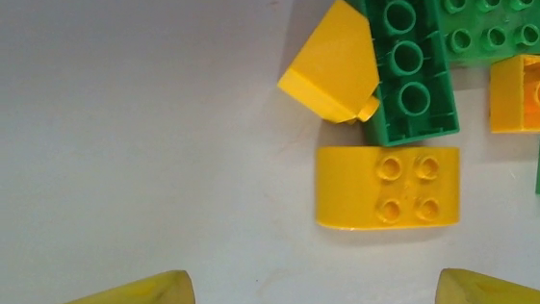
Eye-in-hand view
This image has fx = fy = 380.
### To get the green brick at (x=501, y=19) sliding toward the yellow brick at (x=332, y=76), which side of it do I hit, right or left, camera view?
right

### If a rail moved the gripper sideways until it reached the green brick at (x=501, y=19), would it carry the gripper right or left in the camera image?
right

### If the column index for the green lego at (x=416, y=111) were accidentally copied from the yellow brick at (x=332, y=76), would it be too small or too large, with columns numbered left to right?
too small

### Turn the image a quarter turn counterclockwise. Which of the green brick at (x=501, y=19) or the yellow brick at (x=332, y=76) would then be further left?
the green brick

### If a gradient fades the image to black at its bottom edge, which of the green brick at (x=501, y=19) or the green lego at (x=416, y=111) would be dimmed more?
the green lego

